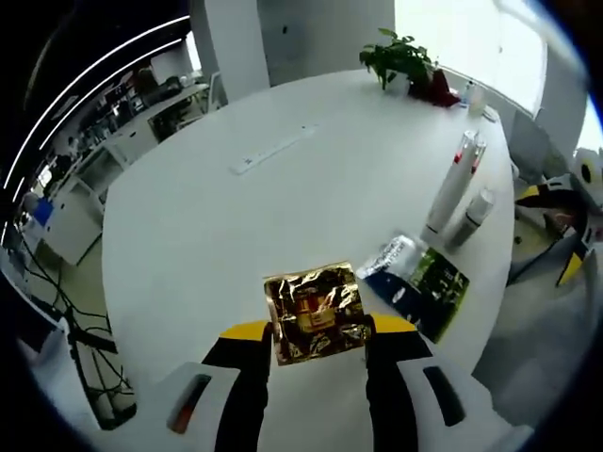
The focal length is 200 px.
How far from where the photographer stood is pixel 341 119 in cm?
55.4

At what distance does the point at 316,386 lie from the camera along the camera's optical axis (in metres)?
0.180

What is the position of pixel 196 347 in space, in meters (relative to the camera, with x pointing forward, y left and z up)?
(0.213, 0.155, -0.173)

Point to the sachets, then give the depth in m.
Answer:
[415, 282], 0.239 m

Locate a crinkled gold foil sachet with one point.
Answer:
[315,314]

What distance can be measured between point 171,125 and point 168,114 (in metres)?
0.197

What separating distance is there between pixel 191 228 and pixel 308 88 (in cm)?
85.9

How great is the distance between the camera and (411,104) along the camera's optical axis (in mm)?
651

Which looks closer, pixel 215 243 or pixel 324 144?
pixel 215 243

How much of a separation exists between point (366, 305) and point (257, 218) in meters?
0.224

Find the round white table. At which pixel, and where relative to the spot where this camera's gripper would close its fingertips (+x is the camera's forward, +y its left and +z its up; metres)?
[236, 235], offset (0.198, 0.115, 0.034)

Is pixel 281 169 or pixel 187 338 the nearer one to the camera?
pixel 187 338

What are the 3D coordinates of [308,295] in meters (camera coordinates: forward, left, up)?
(0.121, -0.002, -0.044)

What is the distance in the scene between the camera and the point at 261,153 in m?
0.467

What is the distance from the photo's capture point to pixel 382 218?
0.314 meters

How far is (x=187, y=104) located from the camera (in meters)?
2.250

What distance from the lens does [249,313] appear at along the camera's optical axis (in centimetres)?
24.4

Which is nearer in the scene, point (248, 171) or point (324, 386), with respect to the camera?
point (324, 386)

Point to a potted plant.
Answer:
(400, 56)

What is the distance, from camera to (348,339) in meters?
0.106

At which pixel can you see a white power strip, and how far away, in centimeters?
[273, 151], 46.7 centimeters

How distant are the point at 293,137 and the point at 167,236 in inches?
15.51
